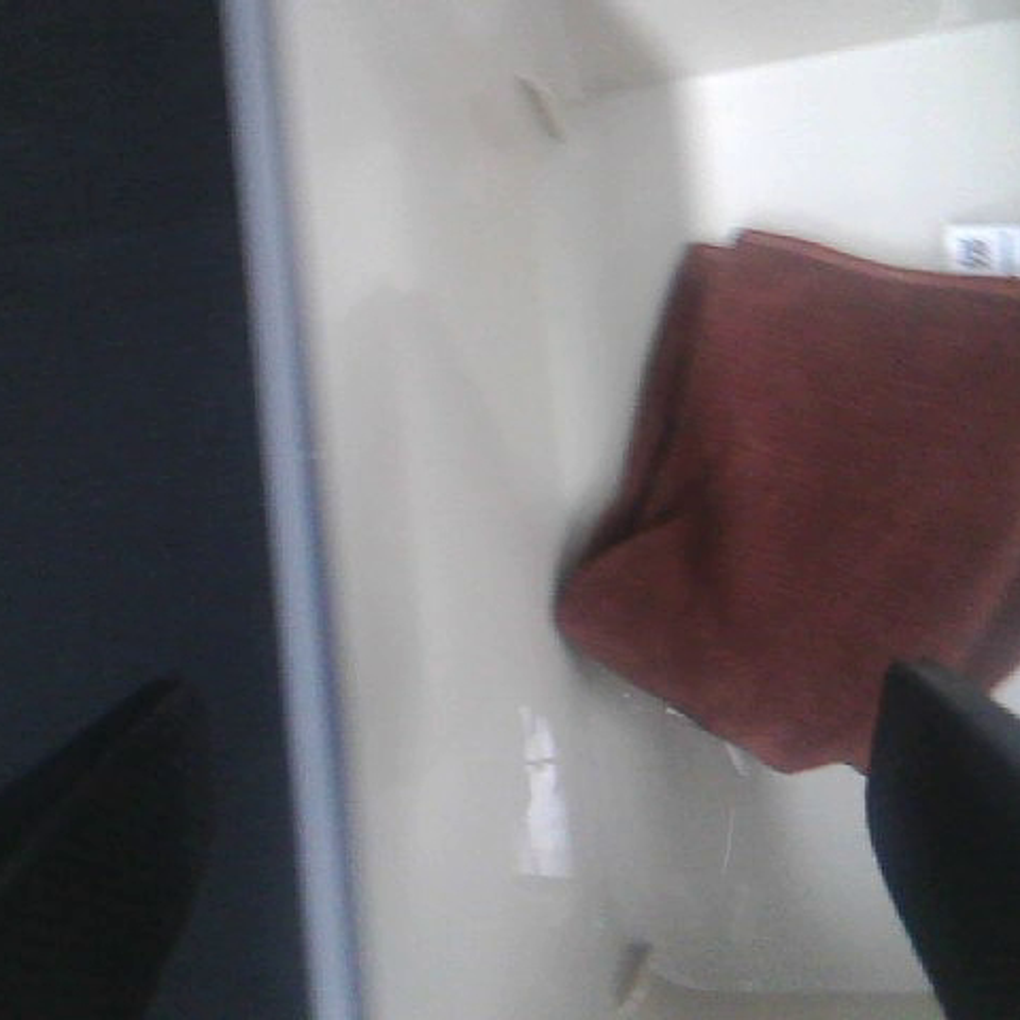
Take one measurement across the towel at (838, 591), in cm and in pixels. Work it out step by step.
Real size ≈ 18.5 cm
Opposite edges: (775, 765), (954, 276)
Size in the image = √((954 − 775)² + (765 − 276)²) = 521 px
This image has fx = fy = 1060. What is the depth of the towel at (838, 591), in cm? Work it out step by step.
Distance = focal length × real size / size in the image = 1060 × 18.5 / 521 = 37.6 cm
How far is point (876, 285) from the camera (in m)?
0.39
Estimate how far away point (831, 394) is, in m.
0.39
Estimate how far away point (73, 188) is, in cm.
45.5
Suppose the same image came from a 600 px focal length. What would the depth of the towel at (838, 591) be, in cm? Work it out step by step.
Distance = focal length × real size / size in the image = 600 × 18.5 / 521 = 21.3 cm
